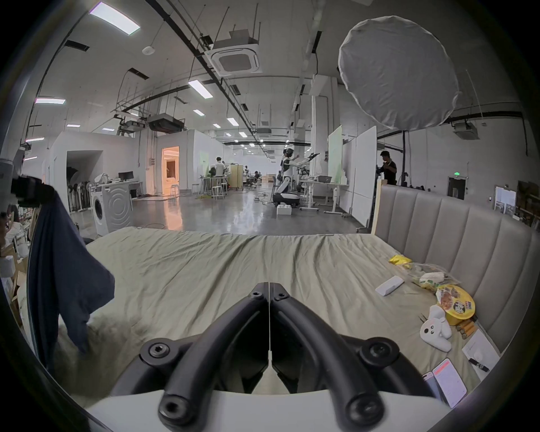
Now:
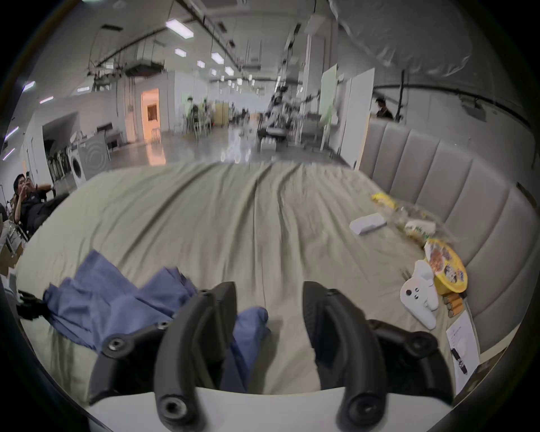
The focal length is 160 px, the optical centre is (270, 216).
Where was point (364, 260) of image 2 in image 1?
[390, 315]
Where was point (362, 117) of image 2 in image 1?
[370, 176]
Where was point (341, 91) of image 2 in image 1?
[347, 150]
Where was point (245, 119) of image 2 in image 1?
[258, 182]
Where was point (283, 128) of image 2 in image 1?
[295, 192]
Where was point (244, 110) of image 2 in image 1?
[256, 173]
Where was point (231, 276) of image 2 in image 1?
hidden
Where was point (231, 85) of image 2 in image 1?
[244, 147]
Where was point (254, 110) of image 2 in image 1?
[265, 173]
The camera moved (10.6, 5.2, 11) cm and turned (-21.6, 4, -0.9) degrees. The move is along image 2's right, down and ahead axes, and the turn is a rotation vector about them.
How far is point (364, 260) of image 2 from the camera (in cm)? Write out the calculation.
Match in image 1: (390, 315)
Lens distortion: too large to triangulate
Estimated depth ≈ 32.1 cm
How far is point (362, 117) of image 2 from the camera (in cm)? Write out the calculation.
Match in image 1: (370, 176)
Lens distortion: too large to triangulate
Estimated depth ≈ 190.7 cm
